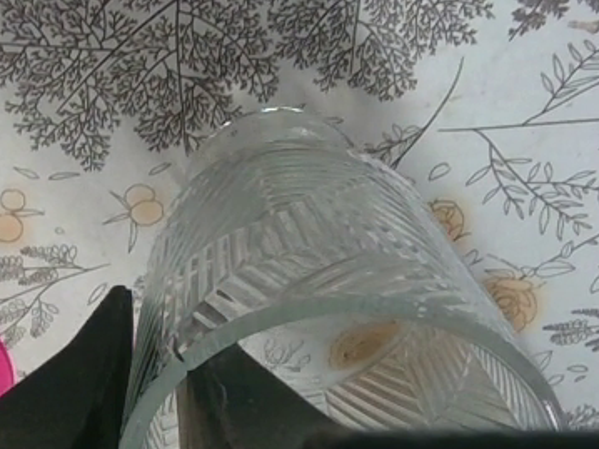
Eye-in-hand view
distance from camera to the spot at (112, 314)? Answer in centimeters. Just the number.
12.5

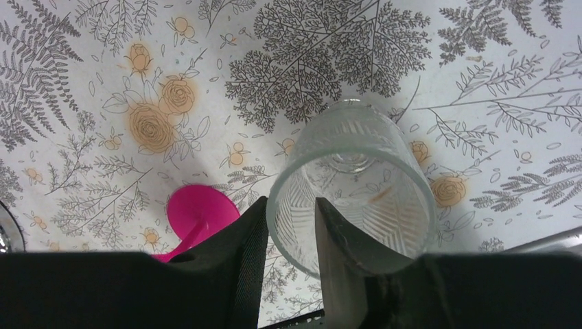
distance from camera to the spot at (6, 208)? Answer in centimeters. Just the number.
32.1

